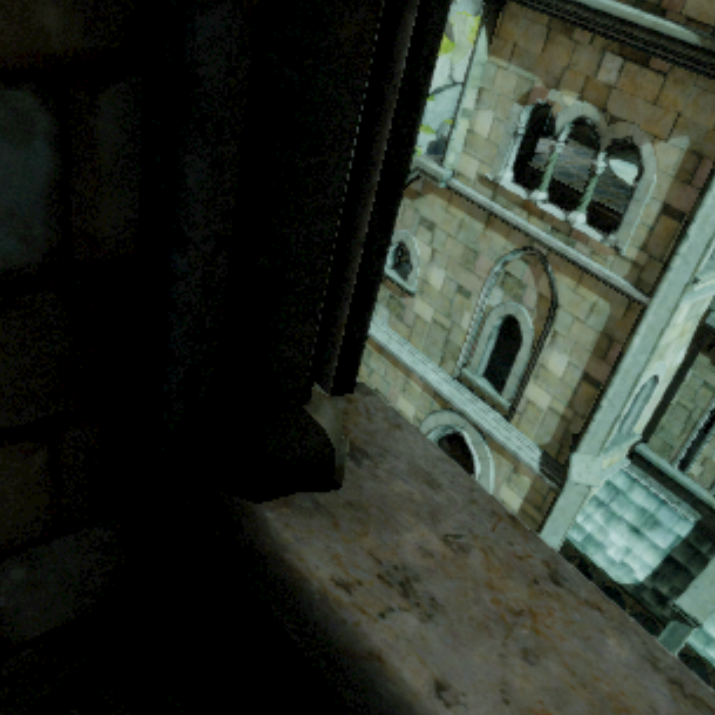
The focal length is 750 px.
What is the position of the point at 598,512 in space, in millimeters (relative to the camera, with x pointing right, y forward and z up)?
(5715, 17566, -3701)

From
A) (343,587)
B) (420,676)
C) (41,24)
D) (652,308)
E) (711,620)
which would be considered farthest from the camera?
(711,620)

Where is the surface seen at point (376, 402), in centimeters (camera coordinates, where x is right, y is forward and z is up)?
(5, 197, -12)

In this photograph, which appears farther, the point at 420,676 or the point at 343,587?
the point at 343,587

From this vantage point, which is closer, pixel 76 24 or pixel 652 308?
pixel 76 24

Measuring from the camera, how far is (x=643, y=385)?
16005 millimetres

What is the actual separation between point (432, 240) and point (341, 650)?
16.6m

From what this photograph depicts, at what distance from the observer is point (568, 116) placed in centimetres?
1408

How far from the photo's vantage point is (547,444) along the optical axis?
640 inches

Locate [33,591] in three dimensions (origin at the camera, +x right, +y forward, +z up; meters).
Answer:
(-0.70, 1.61, -0.51)

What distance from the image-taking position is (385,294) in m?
19.1

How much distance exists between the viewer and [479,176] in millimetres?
15994

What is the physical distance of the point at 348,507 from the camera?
154 centimetres

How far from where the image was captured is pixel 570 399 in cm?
1552

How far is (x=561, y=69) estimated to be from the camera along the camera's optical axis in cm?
1397

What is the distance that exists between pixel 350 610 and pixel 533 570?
0.47m

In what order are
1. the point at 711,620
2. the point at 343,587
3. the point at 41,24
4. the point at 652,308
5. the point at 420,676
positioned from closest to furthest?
the point at 41,24 < the point at 420,676 < the point at 343,587 < the point at 652,308 < the point at 711,620

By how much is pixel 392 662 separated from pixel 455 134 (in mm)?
15810

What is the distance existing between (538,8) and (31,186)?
14.7 meters

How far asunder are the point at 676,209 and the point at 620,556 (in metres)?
8.22

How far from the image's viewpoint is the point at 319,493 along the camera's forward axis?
1.55 meters

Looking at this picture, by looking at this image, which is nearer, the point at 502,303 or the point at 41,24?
the point at 41,24

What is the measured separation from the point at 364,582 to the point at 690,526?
17.3m
